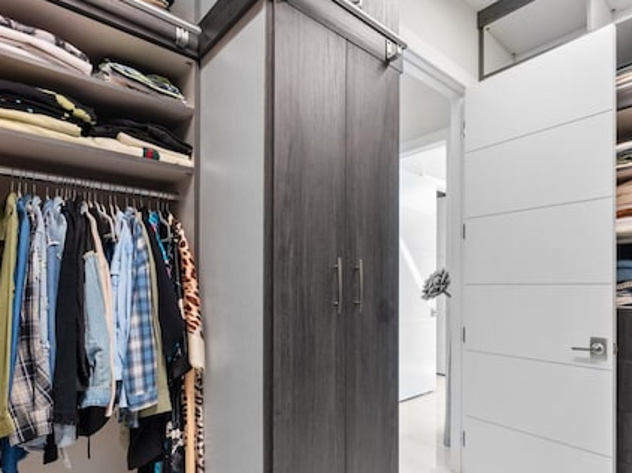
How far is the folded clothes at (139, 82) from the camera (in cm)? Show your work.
Edge pixels: (96, 66), (183, 95)
True size ≈ 36.0 cm
Size in pixels = √((183 − 96)² + (95 − 66)²) = 92 px
Focal length ≈ 390 px
Distance from the camera = focal length × true size ÷ size in pixels = 390 × 36.0 ÷ 92 = 152.6 cm
